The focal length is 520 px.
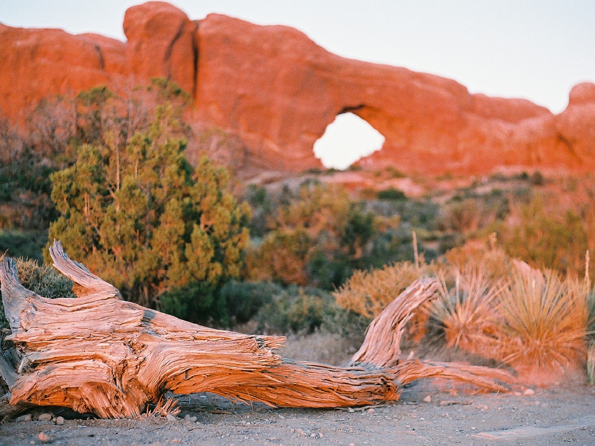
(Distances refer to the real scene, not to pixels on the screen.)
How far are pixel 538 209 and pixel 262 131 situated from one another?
25.9 metres

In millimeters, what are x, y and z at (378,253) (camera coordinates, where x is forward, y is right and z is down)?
(12727, 1986, 755)

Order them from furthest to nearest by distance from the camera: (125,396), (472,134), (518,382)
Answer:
(472,134) → (518,382) → (125,396)

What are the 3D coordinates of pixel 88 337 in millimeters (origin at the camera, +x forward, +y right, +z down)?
(3541, -1436, 788)

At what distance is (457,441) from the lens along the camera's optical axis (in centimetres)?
349

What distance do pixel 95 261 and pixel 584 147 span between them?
4106 cm

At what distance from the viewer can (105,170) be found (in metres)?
7.55

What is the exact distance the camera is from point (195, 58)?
121 ft

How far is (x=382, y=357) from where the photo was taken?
15.6 feet

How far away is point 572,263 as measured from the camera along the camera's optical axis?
10.7 meters

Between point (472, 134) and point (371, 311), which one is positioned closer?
point (371, 311)

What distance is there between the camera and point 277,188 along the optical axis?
2965 centimetres

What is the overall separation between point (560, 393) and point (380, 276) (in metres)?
2.68

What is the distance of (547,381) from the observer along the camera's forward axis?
18.2ft

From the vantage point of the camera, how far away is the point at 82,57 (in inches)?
1263

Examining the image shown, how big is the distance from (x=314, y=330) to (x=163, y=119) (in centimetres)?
467

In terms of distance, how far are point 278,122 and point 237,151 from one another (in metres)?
5.21

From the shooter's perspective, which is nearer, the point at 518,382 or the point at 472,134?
the point at 518,382

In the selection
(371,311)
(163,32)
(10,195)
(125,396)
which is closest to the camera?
(125,396)

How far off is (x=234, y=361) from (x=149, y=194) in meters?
4.35

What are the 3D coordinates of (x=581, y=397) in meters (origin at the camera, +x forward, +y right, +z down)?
(5.09, 2.79, 1.71)

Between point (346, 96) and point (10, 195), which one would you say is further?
point (346, 96)

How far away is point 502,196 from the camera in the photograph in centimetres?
2758
